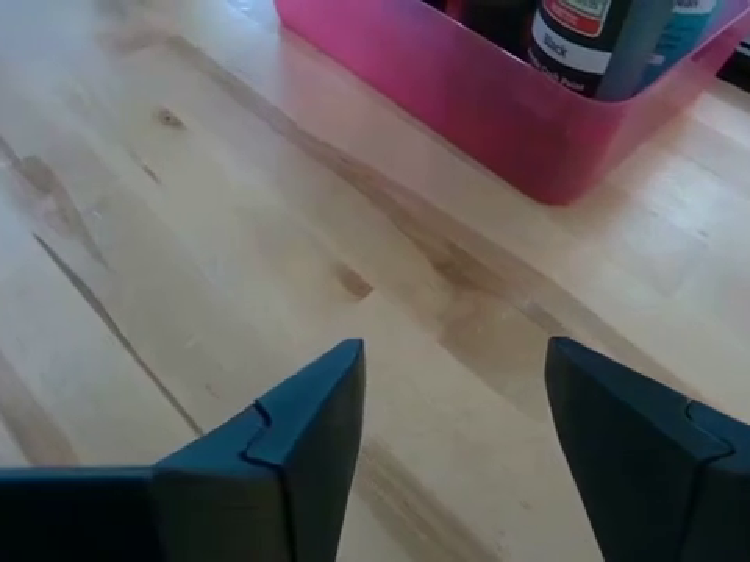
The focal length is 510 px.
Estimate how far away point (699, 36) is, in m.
0.238
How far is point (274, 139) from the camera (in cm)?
26.6
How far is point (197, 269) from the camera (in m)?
0.217
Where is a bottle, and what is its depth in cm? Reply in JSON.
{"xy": [597, 36], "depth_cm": 18.6}
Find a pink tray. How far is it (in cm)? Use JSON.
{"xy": [549, 138], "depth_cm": 22.0}
